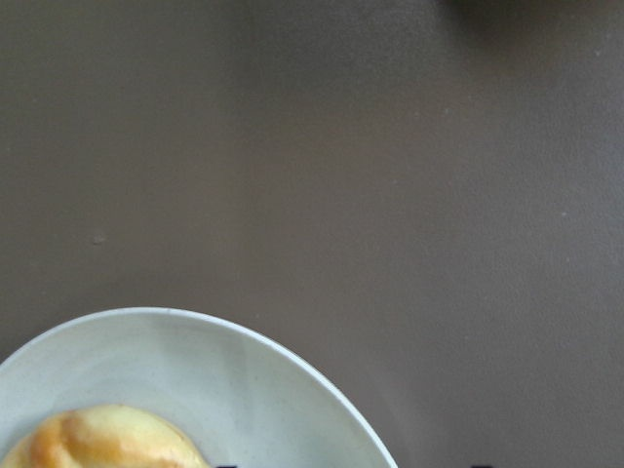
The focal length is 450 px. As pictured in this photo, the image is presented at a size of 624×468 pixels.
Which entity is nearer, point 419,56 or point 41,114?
point 419,56

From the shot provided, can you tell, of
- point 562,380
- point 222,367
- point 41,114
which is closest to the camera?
point 562,380

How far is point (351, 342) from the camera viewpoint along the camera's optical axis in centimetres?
17.8

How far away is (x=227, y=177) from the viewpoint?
7.42 inches

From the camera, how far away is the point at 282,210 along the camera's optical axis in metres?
0.18

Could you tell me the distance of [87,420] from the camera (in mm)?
179

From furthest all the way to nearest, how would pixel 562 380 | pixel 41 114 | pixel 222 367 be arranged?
pixel 41 114, pixel 222 367, pixel 562 380

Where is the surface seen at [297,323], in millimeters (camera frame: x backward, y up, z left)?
(-182, -37, 6)

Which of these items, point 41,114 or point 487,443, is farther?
point 41,114

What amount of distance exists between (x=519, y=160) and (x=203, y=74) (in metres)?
0.13

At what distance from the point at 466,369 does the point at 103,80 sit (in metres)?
0.20

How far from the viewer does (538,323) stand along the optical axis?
0.538ft

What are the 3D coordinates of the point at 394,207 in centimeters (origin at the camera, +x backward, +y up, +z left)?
(-17.4, 1.0, -3.1)

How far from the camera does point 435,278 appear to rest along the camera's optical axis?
171 millimetres

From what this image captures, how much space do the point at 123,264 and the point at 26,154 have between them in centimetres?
7.3

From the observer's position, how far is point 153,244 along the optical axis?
197 mm

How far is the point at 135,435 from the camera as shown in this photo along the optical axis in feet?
0.57

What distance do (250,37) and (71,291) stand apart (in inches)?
5.46

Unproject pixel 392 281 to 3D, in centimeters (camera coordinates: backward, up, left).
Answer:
(-17.4, -1.9, -3.1)

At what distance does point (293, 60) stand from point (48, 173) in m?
0.13

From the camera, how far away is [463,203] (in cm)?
16.9
